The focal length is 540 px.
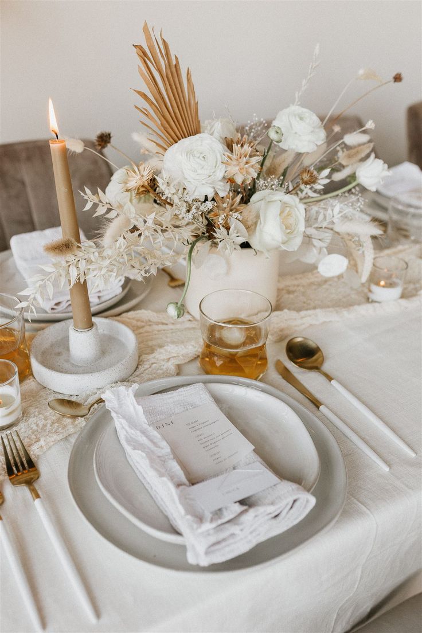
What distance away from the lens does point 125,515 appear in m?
0.56

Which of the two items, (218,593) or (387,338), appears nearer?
(218,593)

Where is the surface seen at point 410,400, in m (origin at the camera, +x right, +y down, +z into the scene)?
(0.30, 0.13, 0.80)

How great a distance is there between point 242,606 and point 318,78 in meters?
1.99

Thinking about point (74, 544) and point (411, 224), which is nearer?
point (74, 544)

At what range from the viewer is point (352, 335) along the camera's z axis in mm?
970

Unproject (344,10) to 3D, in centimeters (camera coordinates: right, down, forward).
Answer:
(50, -114, 200)

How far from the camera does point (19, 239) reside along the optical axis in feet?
3.65

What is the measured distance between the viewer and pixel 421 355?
913 millimetres

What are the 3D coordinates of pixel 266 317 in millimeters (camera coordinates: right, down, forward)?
(82, 1, 792)

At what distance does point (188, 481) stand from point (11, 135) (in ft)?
4.52

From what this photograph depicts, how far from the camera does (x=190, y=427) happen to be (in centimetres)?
68

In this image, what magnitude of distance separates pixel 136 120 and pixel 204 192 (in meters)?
1.11

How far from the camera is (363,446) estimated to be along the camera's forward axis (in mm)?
700

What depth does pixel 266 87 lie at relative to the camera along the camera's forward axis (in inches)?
76.9

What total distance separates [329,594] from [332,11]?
2.00m

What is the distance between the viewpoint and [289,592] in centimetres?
57

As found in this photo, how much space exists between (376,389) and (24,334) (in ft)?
1.81

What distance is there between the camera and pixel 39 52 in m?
1.53

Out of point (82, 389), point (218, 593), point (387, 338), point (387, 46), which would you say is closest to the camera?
point (218, 593)

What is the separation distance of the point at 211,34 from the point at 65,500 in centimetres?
162

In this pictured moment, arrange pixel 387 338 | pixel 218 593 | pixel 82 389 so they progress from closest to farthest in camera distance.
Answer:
pixel 218 593 → pixel 82 389 → pixel 387 338
